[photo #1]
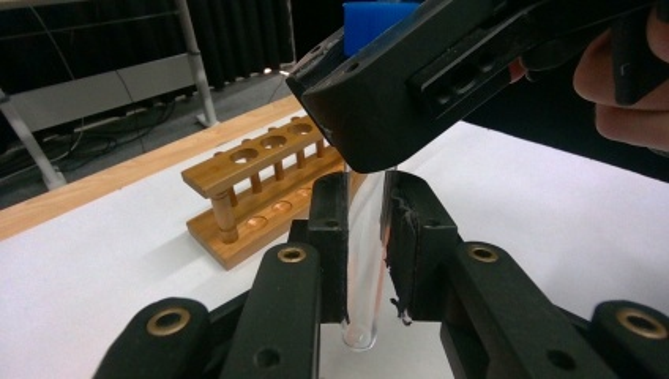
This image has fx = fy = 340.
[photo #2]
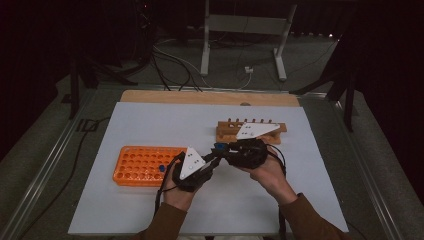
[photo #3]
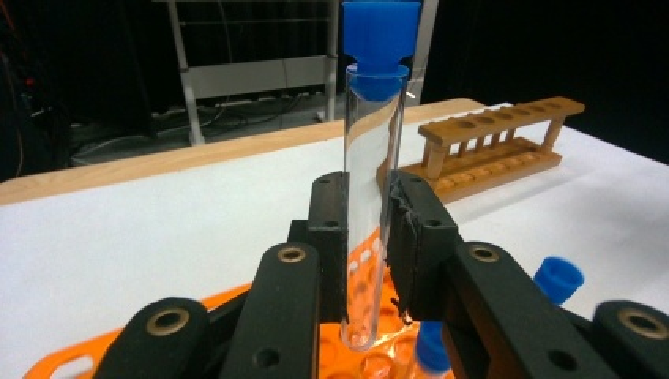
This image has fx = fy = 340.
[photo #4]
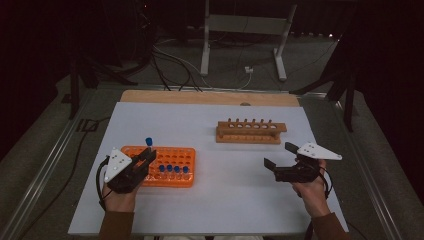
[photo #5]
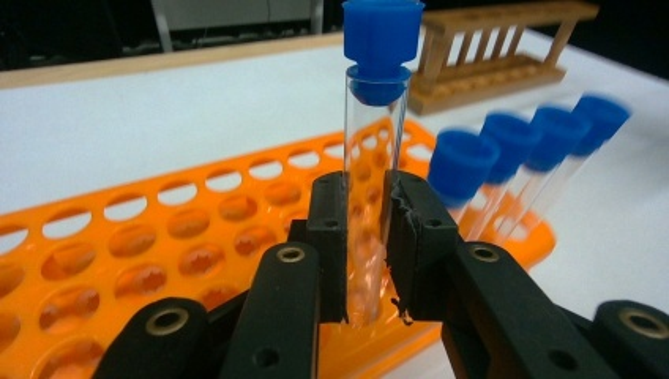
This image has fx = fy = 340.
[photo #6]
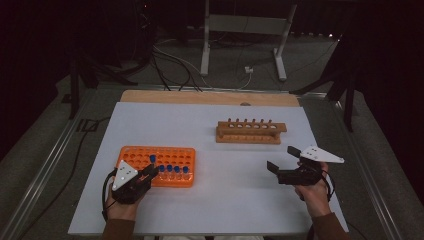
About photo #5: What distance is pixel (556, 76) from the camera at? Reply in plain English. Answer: It's about 16.6 inches away.
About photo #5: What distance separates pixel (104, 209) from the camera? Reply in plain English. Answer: Its depth is about 6.1 inches.
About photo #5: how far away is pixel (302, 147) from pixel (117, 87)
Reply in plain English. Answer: Around 9.8 inches.
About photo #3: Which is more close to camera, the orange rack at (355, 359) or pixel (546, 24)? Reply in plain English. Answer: I'd say the orange rack at (355, 359).
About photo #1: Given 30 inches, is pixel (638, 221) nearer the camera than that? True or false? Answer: true
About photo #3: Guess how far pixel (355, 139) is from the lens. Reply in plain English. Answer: 2.8 inches, roughly.
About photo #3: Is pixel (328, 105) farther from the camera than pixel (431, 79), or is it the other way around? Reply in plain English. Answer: I think pixel (328, 105).
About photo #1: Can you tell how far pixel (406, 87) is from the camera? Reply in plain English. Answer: I'd estimate 2.7 inches.
